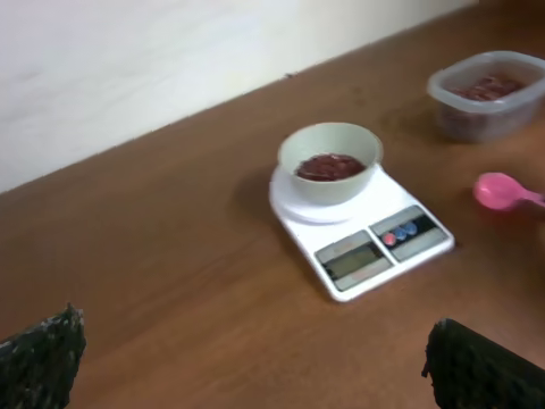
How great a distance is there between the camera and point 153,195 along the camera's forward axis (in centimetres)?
57.8

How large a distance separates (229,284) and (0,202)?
48.6 centimetres

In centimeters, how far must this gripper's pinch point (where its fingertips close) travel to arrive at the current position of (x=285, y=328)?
30.4

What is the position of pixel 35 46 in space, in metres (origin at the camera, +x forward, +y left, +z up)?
(0.560, 0.369, 0.247)

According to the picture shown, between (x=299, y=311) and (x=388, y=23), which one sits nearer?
(x=299, y=311)

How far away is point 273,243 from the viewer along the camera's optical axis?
469mm

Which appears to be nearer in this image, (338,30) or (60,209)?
(60,209)

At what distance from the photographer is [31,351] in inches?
2.83

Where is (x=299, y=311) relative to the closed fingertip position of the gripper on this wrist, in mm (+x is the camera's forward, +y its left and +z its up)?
(300, -32, -81)

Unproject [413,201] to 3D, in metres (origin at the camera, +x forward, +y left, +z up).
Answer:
(0.452, -0.172, 0.003)

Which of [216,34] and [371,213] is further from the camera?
[216,34]

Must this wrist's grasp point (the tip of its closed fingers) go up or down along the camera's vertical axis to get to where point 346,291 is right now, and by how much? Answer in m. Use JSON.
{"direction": "down", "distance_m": 0.056}

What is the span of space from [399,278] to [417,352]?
3.24 inches

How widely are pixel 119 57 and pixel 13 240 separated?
346 mm

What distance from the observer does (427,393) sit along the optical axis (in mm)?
320

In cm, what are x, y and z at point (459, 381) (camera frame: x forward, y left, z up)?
(8.7, -4.4, -4.1)

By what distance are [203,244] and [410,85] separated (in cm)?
49.3

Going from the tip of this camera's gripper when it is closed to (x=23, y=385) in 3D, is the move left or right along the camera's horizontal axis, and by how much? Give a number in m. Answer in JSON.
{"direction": "left", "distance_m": 0.046}

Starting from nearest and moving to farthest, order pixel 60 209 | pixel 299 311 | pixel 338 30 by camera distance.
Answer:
pixel 299 311, pixel 60 209, pixel 338 30

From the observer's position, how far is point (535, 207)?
446 millimetres

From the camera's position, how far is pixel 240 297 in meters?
0.419

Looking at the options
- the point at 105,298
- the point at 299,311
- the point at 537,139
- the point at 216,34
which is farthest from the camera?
the point at 216,34

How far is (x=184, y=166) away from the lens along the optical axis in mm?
622

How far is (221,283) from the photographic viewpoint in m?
0.436

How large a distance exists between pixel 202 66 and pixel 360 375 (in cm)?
59.7

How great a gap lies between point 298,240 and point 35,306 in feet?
1.116

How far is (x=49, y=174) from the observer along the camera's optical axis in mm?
673
